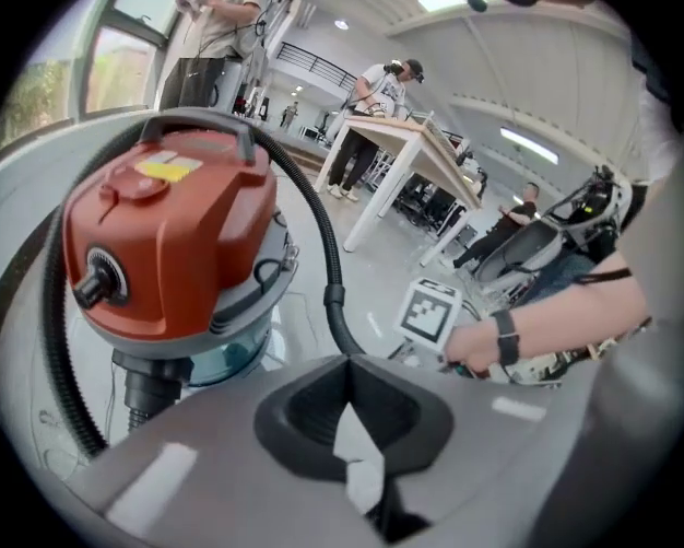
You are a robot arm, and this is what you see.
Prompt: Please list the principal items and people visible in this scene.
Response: Vacuum cleaner, hose, table, marker cube, several people, windows

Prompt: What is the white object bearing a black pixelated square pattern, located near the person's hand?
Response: A cube with a fiducial marker

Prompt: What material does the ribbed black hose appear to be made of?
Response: The ribbed black hose appears to be made of flexible plastic.

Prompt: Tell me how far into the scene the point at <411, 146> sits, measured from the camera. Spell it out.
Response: twenty-three inches

